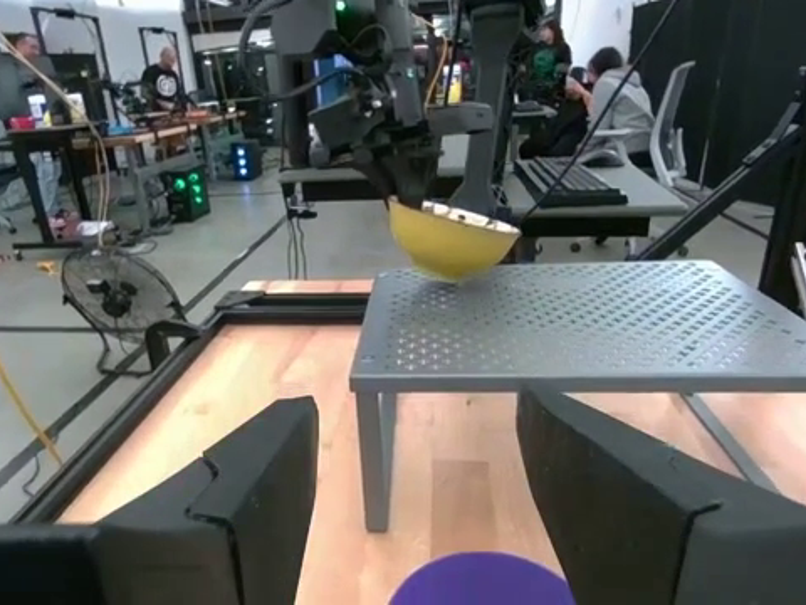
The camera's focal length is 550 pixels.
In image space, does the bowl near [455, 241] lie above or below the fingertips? The bowl near [455, 241] appears above the fingertips in the picture.
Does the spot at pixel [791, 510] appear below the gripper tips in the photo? Yes.
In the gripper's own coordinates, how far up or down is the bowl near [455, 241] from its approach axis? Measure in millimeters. Shift 44 mm down.
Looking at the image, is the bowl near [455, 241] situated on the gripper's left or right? My answer: right.
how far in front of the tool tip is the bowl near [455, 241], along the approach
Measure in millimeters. Roughly 338 mm ahead of the tips.
